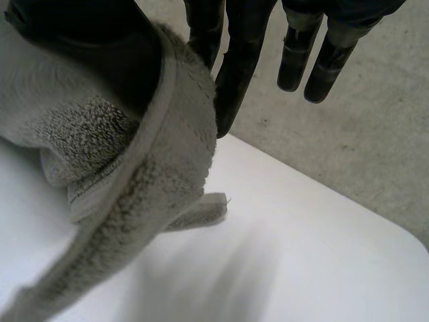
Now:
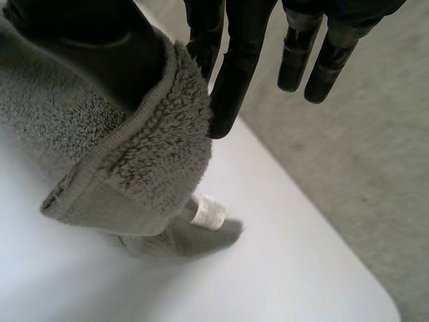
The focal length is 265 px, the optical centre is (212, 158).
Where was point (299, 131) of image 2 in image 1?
[260, 107]
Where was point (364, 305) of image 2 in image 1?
[387, 245]
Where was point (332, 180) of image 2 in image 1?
[308, 140]
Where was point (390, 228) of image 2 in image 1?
[378, 164]
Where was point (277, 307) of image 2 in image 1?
[305, 274]
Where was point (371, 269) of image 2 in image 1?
[378, 211]
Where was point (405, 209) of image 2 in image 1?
[384, 140]
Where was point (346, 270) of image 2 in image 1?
[356, 219]
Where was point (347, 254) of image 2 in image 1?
[350, 205]
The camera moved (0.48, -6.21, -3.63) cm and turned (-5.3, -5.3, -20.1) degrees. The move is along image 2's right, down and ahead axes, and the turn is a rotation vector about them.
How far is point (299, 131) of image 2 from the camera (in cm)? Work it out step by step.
Same point in image 1: (260, 107)
Lens distortion: small
With the camera's turn undone = (260, 107) rotated by (5.3, 5.3, 20.1) degrees = (306, 105)
Disparity in y = 105 - 131 = -26 px
Pixels from centre = 105 - 158 = -53 px
Depth = (focal length · move down - pixels from centre · move ahead) / disparity = (265 · (-6.21) - (-53) · (-3.63)) / (-26) = (-1645.65 - 192.39) / (-26) = -1838.04 / (-26) = 70.7 cm
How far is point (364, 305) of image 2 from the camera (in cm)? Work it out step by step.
Same point in image 1: (387, 245)
Lens distortion: small
With the camera's turn undone = (387, 245) rotated by (5.3, 5.3, 20.1) degrees = (378, 283)
Disparity in y = 283 - 305 = -22 px
Pixels from centre = 283 - 158 = 125 px
Depth = (focal length · move down - pixels from centre · move ahead) / disparity = (265 · (-6.21) - 125 · (-3.63)) / (-22) = (-1645.65 - (-453.75)) / (-22) = -1191.9 / (-22) = 54.2 cm
